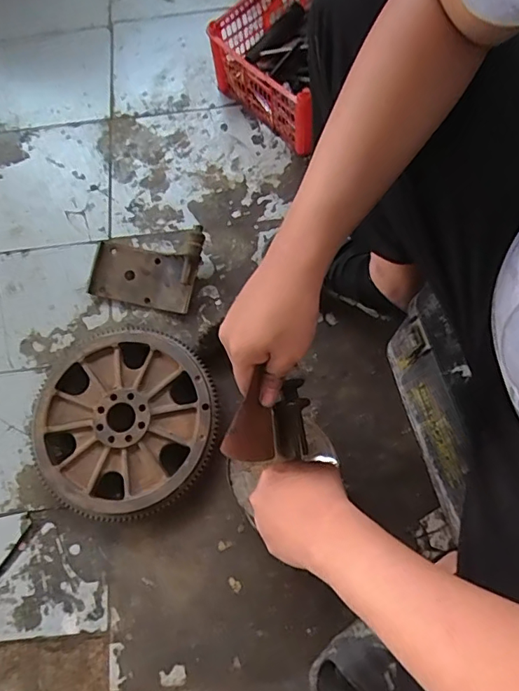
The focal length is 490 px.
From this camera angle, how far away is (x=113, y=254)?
912 millimetres

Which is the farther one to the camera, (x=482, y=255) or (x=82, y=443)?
(x=82, y=443)

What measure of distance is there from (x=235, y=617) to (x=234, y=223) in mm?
676

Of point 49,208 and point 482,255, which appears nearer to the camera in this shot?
point 482,255

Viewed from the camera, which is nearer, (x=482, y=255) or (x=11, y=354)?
(x=482, y=255)

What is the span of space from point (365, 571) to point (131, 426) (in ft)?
1.736

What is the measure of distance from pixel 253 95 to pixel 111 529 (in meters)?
0.809

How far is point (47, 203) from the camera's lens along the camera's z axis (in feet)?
3.121

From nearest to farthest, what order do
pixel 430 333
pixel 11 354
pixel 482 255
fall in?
pixel 482 255 < pixel 430 333 < pixel 11 354

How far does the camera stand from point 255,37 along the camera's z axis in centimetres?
87.2

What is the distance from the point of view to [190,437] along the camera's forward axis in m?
0.810

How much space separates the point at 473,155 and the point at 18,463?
816mm

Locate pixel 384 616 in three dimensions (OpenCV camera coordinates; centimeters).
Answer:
(8.8, 19.2, 35.2)

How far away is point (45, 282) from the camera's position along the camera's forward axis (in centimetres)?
93.4

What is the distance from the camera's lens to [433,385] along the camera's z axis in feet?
2.245

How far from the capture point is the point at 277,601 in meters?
0.768

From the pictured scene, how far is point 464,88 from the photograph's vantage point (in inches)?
15.68

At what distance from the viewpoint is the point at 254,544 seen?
79.2 cm

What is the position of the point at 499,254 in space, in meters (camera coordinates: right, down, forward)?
(0.231, -0.087, 0.476)

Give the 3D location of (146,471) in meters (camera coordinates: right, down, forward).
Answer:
(-0.183, 0.202, 0.798)

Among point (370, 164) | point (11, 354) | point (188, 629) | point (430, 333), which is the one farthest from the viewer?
point (11, 354)

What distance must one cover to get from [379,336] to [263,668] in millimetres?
548

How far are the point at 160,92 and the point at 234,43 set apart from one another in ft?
0.630
